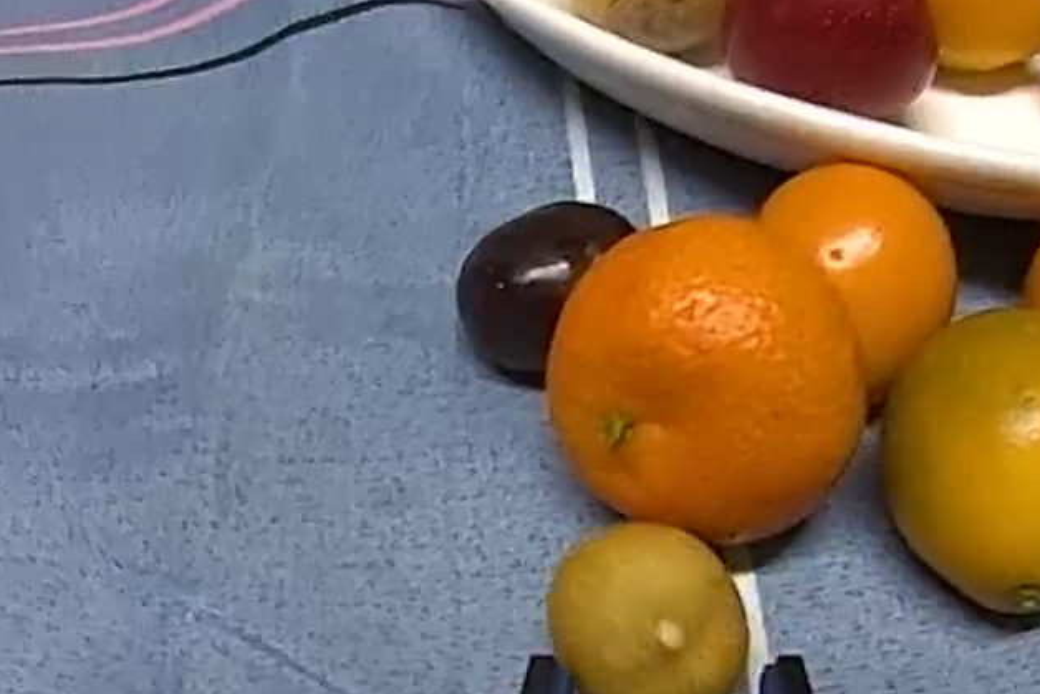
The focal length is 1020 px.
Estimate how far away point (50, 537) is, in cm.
14.4
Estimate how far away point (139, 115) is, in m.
0.21
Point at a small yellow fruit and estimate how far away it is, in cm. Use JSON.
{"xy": [645, 612], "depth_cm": 12.1}
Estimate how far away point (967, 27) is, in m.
0.19
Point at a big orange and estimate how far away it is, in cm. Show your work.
Pixel: (701, 356)
Edges: (575, 287), (839, 476)
Size in pixels = sqrt((839 - 575)**2 + (476 - 287)**2) = 325 px
Actual size ~ 4.2 cm
Distance = focal length * actual size / size in pixels = 1020 * 4.2 / 325 = 13.2 cm
